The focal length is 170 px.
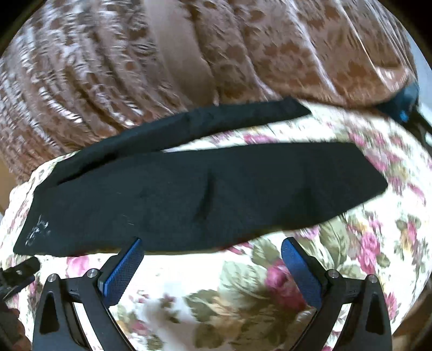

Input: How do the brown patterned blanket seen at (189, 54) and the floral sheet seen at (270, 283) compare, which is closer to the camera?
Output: It looks like the floral sheet is nearer.
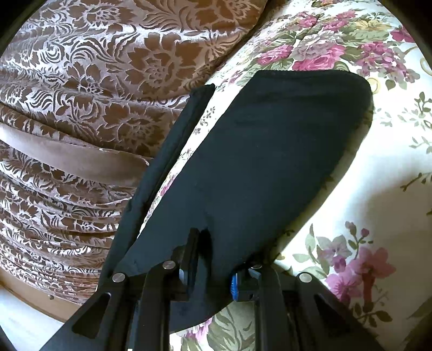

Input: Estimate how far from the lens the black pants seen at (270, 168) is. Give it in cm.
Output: Somewhere near 9.5 cm.
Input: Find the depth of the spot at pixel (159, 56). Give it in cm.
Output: Estimated at 27.4 cm.
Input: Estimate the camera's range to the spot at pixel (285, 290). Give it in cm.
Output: Its depth is about 6.1 cm.
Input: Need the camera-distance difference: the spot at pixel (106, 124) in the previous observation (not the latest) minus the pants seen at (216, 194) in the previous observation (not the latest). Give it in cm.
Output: by 24.2 cm
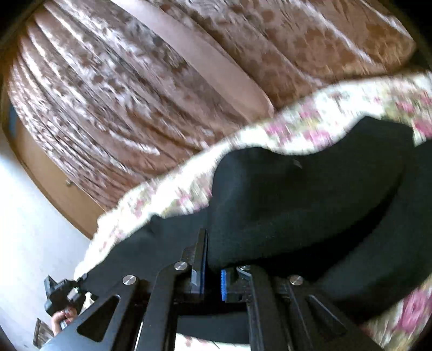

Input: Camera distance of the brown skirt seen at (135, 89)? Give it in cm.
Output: The brown skirt seen at (135, 89) sits about 44.3 cm away.
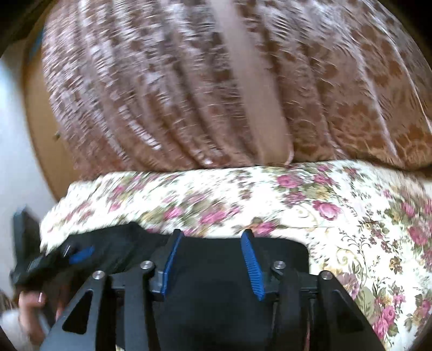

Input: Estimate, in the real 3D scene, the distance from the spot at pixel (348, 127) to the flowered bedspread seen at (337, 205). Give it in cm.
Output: My estimate is 27.7 cm.
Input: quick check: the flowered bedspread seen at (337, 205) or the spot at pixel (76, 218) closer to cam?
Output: The flowered bedspread seen at (337, 205) is closer.
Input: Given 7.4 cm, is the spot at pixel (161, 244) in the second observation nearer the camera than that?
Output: no
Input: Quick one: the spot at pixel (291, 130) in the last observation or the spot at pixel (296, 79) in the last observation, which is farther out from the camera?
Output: My answer is the spot at pixel (291, 130) in the last observation.
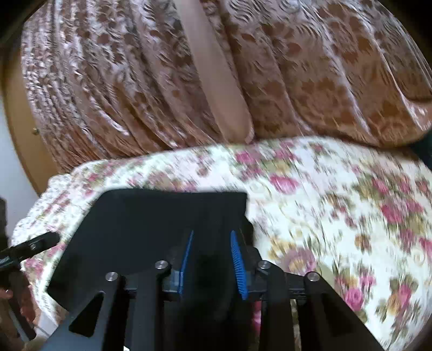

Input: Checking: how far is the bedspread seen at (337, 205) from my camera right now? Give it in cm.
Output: 23.9 cm from the camera.
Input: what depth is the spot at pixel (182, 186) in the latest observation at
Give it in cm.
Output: Estimated at 36.9 cm.
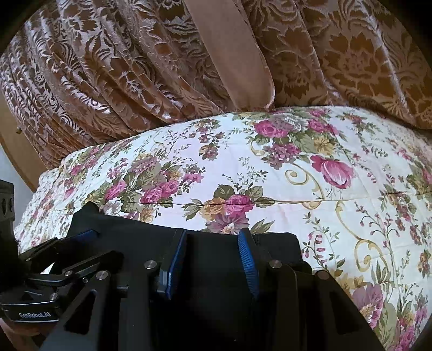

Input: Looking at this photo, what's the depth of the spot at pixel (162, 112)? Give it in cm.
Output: That's 41.2 cm.
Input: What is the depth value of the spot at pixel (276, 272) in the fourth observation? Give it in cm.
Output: That's 7.1 cm.
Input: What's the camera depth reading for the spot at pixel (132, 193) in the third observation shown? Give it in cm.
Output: Maybe 78.7 cm.
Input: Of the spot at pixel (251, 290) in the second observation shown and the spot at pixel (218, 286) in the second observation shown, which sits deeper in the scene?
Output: I think the spot at pixel (218, 286) in the second observation shown.
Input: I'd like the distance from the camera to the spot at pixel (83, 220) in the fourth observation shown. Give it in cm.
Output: 46.1 cm from the camera.
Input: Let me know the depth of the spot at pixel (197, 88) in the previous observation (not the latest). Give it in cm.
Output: I'd say 46.4 cm.
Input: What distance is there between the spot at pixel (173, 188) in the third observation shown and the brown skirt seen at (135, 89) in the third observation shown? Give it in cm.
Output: Somewhere around 37.0 cm.
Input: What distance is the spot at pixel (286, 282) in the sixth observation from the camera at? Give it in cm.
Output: About 6.2 cm.
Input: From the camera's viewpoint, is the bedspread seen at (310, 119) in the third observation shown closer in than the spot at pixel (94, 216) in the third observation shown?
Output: yes
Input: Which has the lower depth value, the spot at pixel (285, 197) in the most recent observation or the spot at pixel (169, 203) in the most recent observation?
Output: Should be the spot at pixel (285, 197) in the most recent observation.
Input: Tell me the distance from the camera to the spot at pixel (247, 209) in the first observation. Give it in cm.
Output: That's 18.2 cm.
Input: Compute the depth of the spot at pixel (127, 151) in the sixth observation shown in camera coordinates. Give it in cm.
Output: Looks like 36.3 cm.
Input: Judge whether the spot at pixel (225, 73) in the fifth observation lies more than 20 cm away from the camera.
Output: yes
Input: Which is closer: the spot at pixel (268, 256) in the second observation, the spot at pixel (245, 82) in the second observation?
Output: The spot at pixel (268, 256) in the second observation is nearer the lens.
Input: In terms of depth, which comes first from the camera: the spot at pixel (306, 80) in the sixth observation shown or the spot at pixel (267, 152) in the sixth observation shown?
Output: That's the spot at pixel (267, 152) in the sixth observation shown.
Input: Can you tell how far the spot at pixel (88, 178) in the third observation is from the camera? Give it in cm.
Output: Maybe 73.3 cm.
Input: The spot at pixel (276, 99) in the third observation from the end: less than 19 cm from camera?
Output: no
